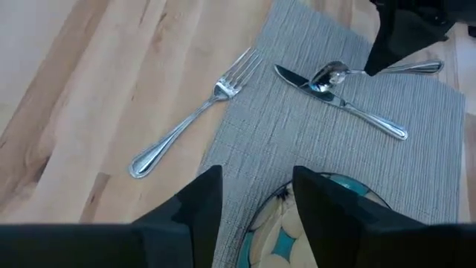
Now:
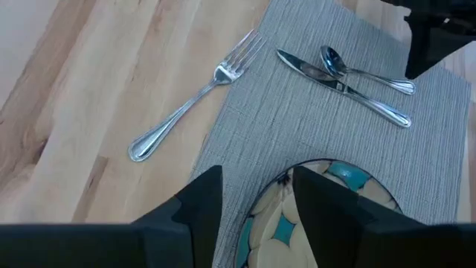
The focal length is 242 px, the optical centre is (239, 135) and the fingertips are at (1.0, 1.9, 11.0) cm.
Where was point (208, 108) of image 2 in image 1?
[207, 124]
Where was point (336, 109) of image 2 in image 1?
[333, 122]
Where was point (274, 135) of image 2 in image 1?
[272, 150]
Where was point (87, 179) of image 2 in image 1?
[88, 196]
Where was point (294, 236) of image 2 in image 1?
[294, 250]
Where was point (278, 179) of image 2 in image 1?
[277, 193]
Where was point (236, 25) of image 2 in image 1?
[234, 44]
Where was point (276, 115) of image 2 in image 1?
[274, 129]
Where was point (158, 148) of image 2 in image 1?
[158, 164]
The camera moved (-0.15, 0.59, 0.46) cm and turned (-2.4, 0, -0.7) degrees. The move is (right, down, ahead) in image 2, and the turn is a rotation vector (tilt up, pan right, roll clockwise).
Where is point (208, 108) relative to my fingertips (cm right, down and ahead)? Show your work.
Match in image 1: (207, 124)
Lens distortion: small
With the camera's turn undone = (207, 124) rotated by (2.4, 0, 0.7) degrees = (207, 113)
Shift in y = 113 - 108 = 5 px, too small to triangulate
Depth by eye ~ 27.2 cm
Right of the camera = (x - centre x) * depth / focal length = (208 - 239) * 27.2 / 242 = -3.5 cm
Down from the camera = (y - centre y) * depth / focal length = (108 - 135) * 27.2 / 242 = -3.0 cm
From the fingertips = (right, down, depth) - fingertips = (-3.5, -3.0, 27.2) - (1.0, 1.9, 11.0) = (-4.5, -4.9, 16.2) cm
Between the fingers? no
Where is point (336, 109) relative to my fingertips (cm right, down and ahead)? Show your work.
Match in image 1: (333, 122)
Lens distortion: small
With the camera's turn undone = (333, 122) rotated by (2.4, 0, 0.7) degrees = (333, 113)
Shift in y = 113 - 109 = 4 px, too small to triangulate
Depth by eye ~ 31.9 cm
Right of the camera ~ 12.8 cm
Down from the camera ~ -3.6 cm
From the fingertips = (right, down, depth) - fingertips = (12.8, -3.6, 31.9) - (1.0, 1.9, 11.0) = (11.8, -5.5, 20.9) cm
Between the fingers? no
